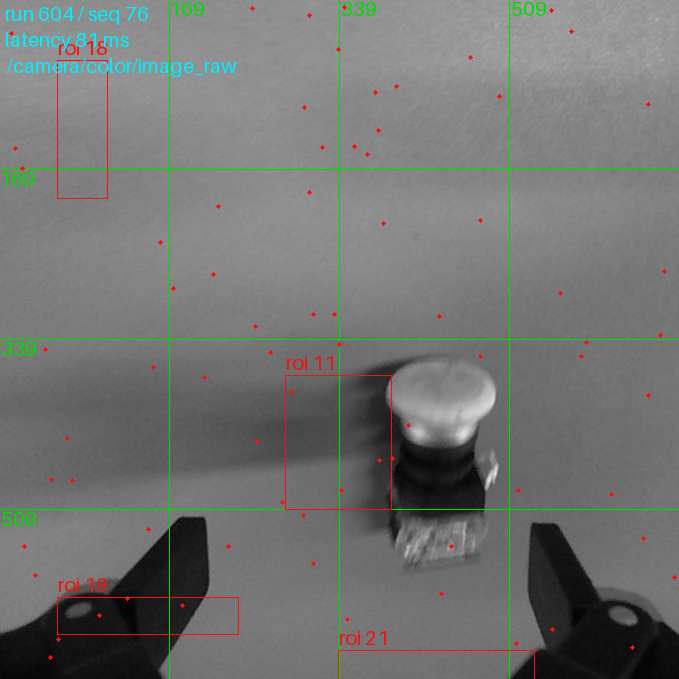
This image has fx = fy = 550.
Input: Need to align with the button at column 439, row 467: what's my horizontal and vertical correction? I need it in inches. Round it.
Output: 1 right; 1 up
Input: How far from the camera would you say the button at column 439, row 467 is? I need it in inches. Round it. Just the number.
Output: 8
